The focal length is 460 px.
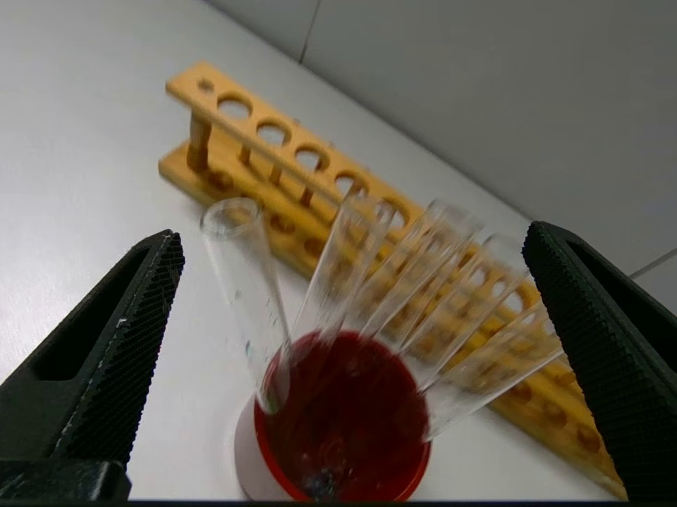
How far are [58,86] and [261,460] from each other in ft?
1.113

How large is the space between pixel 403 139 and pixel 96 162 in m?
0.287

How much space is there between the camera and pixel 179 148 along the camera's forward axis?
34.5 centimetres

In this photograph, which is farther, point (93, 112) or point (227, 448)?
point (93, 112)

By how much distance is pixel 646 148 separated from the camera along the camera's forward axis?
384mm

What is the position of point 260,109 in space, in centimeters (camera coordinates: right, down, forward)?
(-4.9, -9.1, 28.8)

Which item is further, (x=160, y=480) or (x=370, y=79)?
(x=370, y=79)

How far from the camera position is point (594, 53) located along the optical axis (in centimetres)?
36.2

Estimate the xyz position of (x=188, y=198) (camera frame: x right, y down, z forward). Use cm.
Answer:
(-11.3, -4.1, 34.0)

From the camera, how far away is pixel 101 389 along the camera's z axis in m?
0.075

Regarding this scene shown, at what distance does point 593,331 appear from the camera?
9.4 cm

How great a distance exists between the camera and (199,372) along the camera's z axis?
27.2 cm

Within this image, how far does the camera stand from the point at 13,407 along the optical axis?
2.73 inches

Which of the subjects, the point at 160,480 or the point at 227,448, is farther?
the point at 227,448

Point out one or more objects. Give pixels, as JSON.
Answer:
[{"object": "dark-red cup", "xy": [350, 416]}]

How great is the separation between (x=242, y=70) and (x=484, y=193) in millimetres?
270

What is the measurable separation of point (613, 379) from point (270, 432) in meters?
0.142

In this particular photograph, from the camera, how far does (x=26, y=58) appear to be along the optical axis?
1.183 feet
